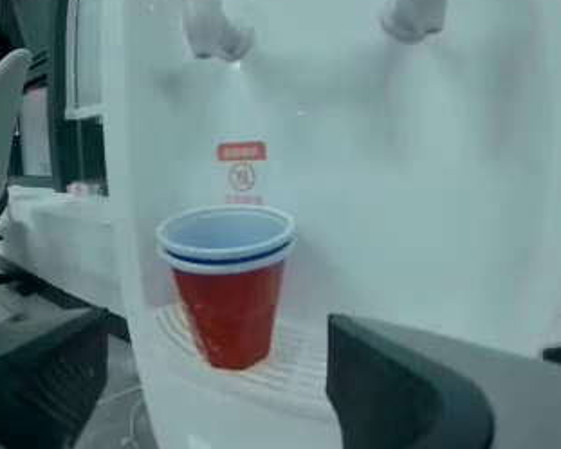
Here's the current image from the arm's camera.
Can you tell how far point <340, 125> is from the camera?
15.0 centimeters.
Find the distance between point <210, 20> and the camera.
Close to 10.6 centimeters.
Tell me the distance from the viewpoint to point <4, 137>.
The camera is 25.9 centimeters from point <4, 137>.
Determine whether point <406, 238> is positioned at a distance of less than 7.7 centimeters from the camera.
no
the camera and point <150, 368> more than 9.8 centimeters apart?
yes
